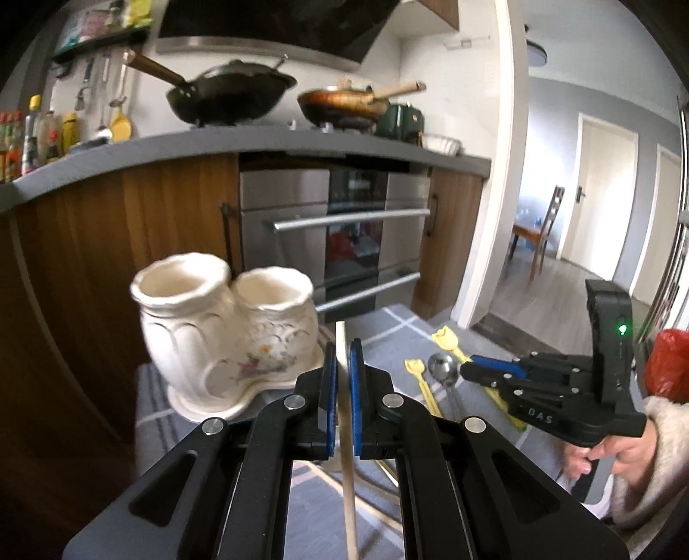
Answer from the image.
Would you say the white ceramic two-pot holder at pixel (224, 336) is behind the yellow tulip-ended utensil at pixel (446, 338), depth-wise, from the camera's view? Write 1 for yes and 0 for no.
0
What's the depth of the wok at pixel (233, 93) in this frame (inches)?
It's about 18.9 in away.
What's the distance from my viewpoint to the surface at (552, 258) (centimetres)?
Around 272.3 cm.
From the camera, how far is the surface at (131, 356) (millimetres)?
Estimated at 412 mm.
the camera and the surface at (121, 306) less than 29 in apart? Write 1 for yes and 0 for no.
1
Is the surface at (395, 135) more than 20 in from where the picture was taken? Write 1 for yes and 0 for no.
1
